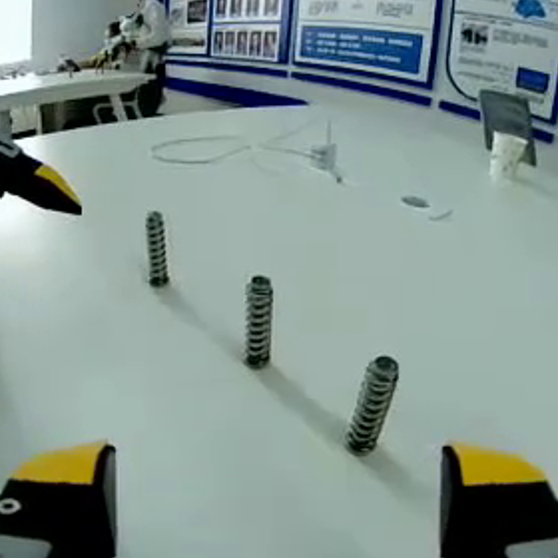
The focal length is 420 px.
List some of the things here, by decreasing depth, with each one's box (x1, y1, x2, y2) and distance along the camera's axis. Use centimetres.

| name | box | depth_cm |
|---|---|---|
| metal spring | [145, 211, 169, 287] | 29.9 |
| metal spring | [245, 275, 273, 369] | 22.5 |
| metal spring | [345, 355, 399, 454] | 17.1 |

